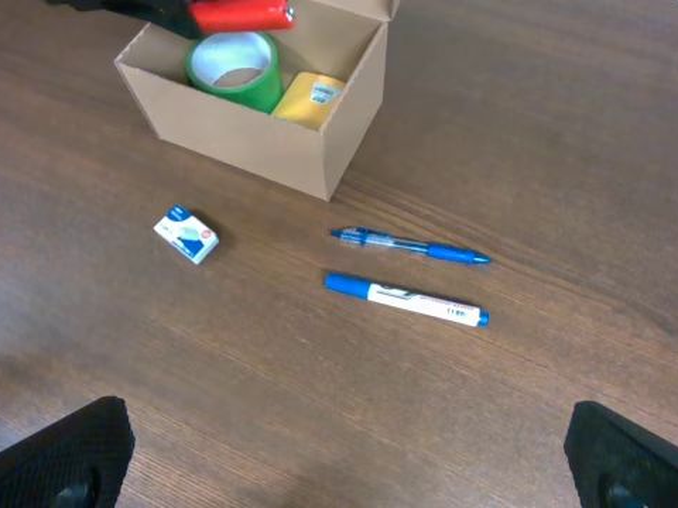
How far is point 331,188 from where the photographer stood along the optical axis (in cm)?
43.2

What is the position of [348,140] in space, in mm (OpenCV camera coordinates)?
(9, -104, 421)

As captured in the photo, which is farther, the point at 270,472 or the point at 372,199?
the point at 372,199

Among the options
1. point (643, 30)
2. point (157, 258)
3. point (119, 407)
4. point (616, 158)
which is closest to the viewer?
point (119, 407)

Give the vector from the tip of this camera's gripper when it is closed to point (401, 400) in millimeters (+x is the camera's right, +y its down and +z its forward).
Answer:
(48, 81, 268)

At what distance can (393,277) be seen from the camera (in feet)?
1.329

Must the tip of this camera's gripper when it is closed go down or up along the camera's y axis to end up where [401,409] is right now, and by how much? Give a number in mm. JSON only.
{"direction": "down", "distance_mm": 88}

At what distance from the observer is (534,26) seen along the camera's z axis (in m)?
0.526

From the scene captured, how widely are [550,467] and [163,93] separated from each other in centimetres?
42.8

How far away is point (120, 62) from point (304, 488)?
37.0 cm

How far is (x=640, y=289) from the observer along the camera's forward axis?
1.285 ft

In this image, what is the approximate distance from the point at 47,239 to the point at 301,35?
12.18 inches

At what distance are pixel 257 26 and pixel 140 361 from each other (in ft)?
0.925

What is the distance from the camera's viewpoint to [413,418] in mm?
356

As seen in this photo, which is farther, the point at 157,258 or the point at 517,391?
the point at 157,258

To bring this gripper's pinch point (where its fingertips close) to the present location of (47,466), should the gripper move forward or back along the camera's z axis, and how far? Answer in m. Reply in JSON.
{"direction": "back", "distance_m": 0.024}

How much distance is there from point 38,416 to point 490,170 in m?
0.449

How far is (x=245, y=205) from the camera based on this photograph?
1.442 ft

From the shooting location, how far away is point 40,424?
0.366 meters

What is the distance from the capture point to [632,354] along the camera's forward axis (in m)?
0.369

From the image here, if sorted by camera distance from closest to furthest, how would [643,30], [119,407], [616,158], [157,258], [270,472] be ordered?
[119,407], [270,472], [157,258], [616,158], [643,30]

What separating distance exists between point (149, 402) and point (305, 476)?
138 mm

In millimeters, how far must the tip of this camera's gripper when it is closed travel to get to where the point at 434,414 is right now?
287

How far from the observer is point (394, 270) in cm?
40.8

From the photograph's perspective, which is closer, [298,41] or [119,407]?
[119,407]

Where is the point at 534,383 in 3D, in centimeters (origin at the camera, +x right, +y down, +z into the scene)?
(15.7, 10.4, 36.4)

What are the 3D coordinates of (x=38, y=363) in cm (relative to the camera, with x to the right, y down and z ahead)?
(-25.0, 9.1, 38.5)
